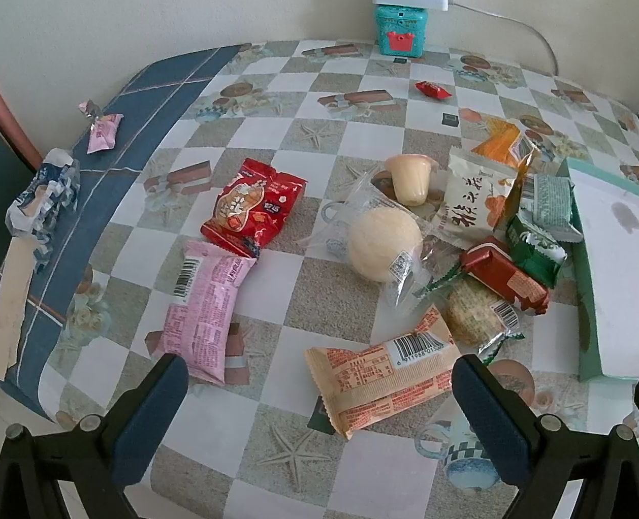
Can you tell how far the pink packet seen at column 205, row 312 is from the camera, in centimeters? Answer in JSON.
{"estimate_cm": 20.7}

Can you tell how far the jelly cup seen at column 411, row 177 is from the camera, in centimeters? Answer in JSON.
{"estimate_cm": 25.2}

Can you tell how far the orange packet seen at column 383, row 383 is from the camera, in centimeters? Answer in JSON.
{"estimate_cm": 17.3}

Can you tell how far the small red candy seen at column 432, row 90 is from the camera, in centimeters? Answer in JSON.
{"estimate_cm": 33.8}

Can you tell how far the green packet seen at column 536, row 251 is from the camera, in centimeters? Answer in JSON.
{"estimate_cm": 18.1}

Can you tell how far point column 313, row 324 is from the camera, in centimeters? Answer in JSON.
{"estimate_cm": 23.0}

